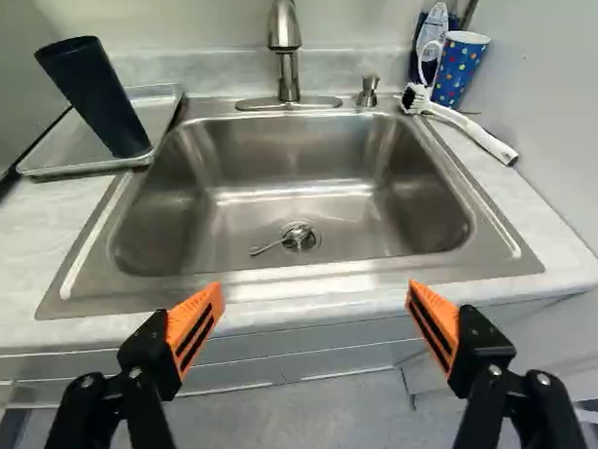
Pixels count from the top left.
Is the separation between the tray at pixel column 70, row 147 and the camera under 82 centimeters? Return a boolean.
True
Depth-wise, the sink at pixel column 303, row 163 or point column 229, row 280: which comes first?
For the sink at pixel column 303, row 163 versus point column 229, row 280, closer to the camera is point column 229, row 280.
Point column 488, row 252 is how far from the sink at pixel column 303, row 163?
The vector from the sink at pixel column 303, row 163 to point column 488, row 252 has a length of 47.2 centimeters.
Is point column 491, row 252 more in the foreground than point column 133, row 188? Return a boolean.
True
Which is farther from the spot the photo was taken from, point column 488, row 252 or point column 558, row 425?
Given point column 488, row 252 and point column 558, row 425, the farther one from the lens is point column 488, row 252.
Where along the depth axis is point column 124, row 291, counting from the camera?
Seen from the camera, point column 124, row 291 lies at a depth of 28.8 centimeters.
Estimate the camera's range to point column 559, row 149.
In camera coordinates, point column 559, row 149 has a depth of 34.0 centimeters.
